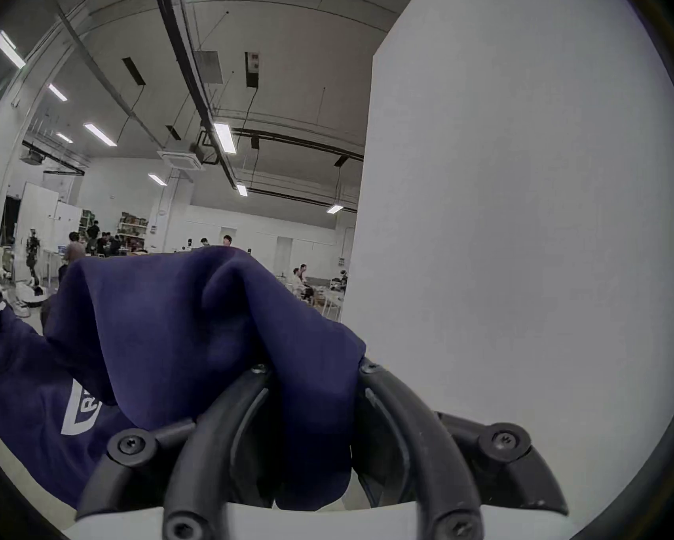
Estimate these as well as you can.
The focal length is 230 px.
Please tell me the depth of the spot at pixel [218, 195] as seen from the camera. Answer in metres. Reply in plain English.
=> The spot at pixel [218, 195] lies at roughly 7.45 m from the camera.
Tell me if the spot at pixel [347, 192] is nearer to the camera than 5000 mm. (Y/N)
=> N
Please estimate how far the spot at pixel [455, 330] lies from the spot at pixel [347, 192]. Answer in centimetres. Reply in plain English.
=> The estimated distance from the spot at pixel [347, 192] to the spot at pixel [455, 330] is 941 cm.
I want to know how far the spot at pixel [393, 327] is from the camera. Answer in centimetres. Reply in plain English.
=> From the viewpoint of this photo, the spot at pixel [393, 327] is 74 cm away.
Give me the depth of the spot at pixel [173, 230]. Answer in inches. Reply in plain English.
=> The distance between the lens and the spot at pixel [173, 230] is 271 in.
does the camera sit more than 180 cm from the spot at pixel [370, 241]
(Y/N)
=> N
